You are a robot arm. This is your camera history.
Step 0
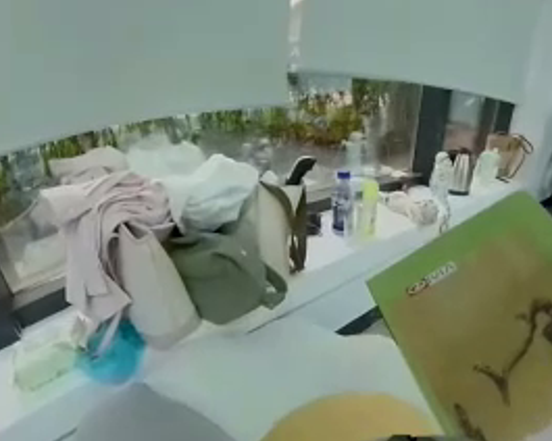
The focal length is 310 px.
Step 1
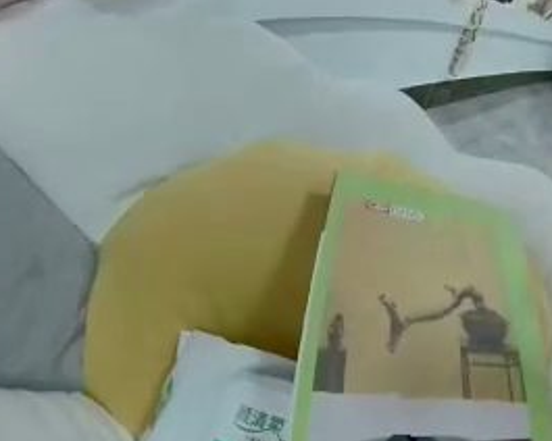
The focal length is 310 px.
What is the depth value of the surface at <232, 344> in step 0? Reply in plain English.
The estimated depth of the surface at <232, 344> in step 0 from the camera is 692 mm.

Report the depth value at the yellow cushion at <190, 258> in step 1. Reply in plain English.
The camera's distance to the yellow cushion at <190, 258> in step 1 comes out to 268 mm.

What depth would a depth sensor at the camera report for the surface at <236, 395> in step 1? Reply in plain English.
Relative to the camera, the surface at <236, 395> in step 1 sits at a depth of 186 mm.

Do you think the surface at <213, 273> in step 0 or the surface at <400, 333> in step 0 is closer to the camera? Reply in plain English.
Of the surface at <213, 273> in step 0 and the surface at <400, 333> in step 0, the one in front from the camera's view is the surface at <400, 333> in step 0.

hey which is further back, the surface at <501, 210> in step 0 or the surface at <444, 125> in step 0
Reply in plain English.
Between the surface at <501, 210> in step 0 and the surface at <444, 125> in step 0, the greater distance from the camera belongs to the surface at <444, 125> in step 0.

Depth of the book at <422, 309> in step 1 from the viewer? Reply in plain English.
The range from the camera to the book at <422, 309> in step 1 is 172 mm.

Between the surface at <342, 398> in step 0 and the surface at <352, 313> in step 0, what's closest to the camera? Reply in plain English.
Looking at the surface at <342, 398> in step 0 and the surface at <352, 313> in step 0, the camera sits closer to the surface at <342, 398> in step 0.

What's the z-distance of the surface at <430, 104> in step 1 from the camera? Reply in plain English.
Relative to the camera, the surface at <430, 104> in step 1 sits at a depth of 986 mm.

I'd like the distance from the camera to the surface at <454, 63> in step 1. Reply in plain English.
Seen from the camera, the surface at <454, 63> in step 1 lies at a depth of 892 mm.

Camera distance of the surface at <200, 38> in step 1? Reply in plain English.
The surface at <200, 38> in step 1 has a depth from the camera of 374 mm.

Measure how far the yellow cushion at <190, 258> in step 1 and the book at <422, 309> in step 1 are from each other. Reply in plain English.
The distance from the yellow cushion at <190, 258> in step 1 to the book at <422, 309> in step 1 is 184 mm.

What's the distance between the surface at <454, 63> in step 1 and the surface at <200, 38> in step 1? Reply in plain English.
distance from the surface at <454, 63> in step 1 to the surface at <200, 38> in step 1 is roughly 881 mm

